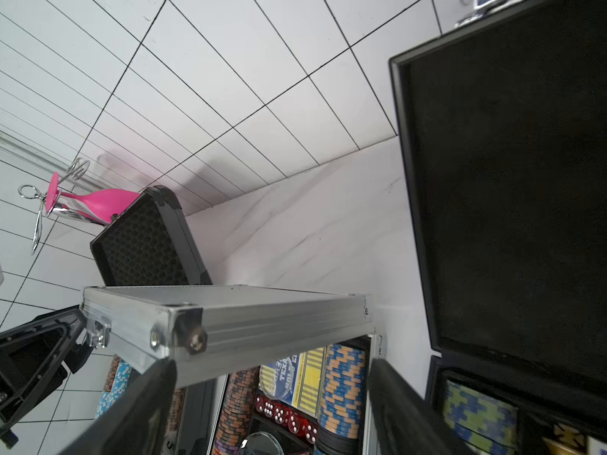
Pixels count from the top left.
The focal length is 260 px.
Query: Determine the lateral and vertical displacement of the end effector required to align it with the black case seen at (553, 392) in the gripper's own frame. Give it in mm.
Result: Right by 177 mm; down by 71 mm.
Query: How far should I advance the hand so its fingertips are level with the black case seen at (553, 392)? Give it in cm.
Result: 3.9 cm.
